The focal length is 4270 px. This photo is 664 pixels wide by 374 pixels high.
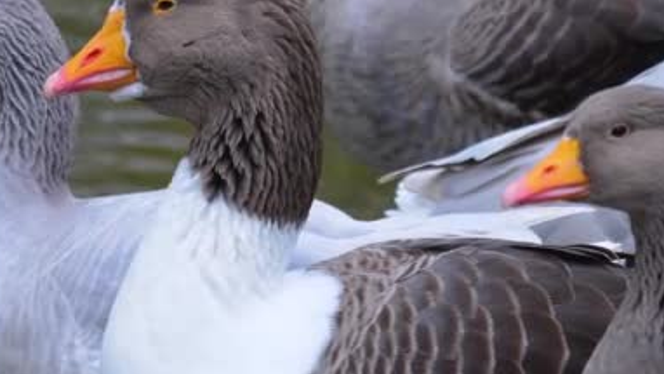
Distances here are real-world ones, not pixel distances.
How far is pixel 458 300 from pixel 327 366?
0.39 m

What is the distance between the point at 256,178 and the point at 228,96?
23 centimetres

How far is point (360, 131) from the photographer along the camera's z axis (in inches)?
653

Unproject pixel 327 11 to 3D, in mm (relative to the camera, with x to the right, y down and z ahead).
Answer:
(-17, -687, 16714)

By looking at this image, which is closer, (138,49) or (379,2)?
(138,49)

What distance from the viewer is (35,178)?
1248 cm

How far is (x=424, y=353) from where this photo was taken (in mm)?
9926

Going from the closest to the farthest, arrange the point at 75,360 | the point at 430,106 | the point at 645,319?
the point at 645,319, the point at 75,360, the point at 430,106

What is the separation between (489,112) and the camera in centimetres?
1568

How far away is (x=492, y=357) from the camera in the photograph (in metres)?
9.95

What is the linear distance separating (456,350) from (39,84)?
315cm

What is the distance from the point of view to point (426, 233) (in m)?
11.4

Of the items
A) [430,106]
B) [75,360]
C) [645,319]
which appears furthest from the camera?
[430,106]

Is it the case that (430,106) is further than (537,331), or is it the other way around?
(430,106)

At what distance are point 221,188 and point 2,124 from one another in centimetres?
247

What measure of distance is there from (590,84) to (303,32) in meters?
5.10

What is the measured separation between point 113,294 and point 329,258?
0.60m

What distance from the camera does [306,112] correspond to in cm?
1039

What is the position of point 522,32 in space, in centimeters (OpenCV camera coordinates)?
(69, -56, 1546)

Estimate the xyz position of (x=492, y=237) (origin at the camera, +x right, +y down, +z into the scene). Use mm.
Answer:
(416, 131, 11066)

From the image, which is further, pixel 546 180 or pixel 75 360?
pixel 75 360

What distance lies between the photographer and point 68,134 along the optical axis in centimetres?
1273

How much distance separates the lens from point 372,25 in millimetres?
16309
